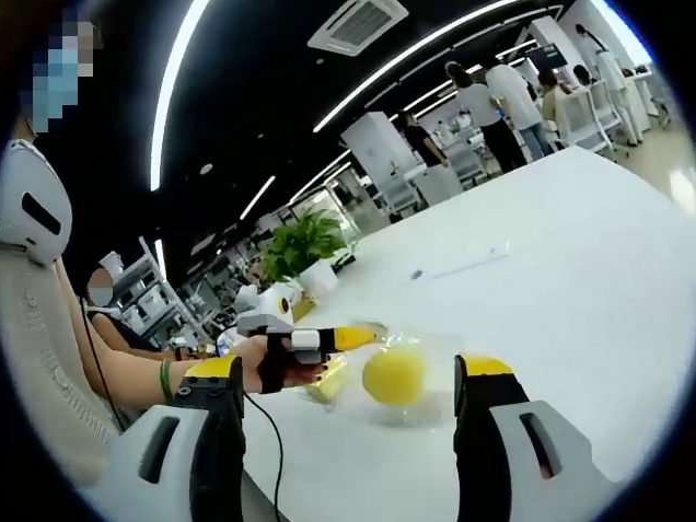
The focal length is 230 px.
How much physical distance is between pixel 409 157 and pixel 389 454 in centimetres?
556.3

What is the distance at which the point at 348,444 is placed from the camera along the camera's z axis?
9.99 inches

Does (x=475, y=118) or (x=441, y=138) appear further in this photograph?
(x=441, y=138)

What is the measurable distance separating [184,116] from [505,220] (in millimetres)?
2712

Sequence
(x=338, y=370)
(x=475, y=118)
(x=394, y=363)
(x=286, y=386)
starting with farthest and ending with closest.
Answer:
(x=475, y=118)
(x=338, y=370)
(x=286, y=386)
(x=394, y=363)

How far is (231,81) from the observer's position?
5.145 ft

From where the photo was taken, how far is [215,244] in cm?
515.5

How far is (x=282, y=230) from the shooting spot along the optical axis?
0.845 metres

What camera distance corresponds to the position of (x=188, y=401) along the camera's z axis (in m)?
0.060

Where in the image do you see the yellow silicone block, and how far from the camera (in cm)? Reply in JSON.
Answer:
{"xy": [393, 374], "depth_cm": 23.2}

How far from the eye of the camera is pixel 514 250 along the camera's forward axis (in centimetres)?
38.6

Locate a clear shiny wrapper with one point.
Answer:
(345, 377)

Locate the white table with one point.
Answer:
(566, 273)

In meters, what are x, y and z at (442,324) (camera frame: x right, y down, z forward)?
(0.165, 0.111, 0.370)

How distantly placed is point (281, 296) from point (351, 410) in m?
0.216

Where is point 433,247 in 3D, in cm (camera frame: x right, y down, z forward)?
(25.7, -3.9, 65.9)

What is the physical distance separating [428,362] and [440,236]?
47.7cm

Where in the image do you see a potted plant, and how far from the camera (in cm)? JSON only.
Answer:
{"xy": [301, 248], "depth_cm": 84.4}

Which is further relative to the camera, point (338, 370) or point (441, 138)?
point (441, 138)

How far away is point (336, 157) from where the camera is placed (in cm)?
521.4

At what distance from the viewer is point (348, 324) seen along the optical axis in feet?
1.922
